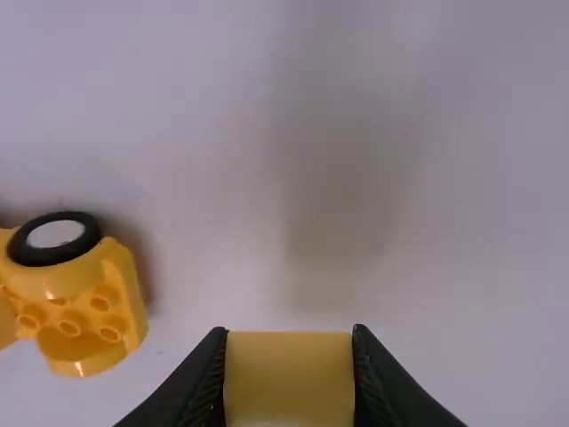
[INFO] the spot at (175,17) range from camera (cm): 9
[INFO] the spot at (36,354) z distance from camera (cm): 18
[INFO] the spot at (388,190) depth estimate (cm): 11
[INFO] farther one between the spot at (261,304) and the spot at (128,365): spot at (128,365)
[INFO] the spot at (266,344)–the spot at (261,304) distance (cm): 6
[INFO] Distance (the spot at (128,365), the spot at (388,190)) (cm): 16
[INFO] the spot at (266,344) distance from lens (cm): 9
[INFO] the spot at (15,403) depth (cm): 21
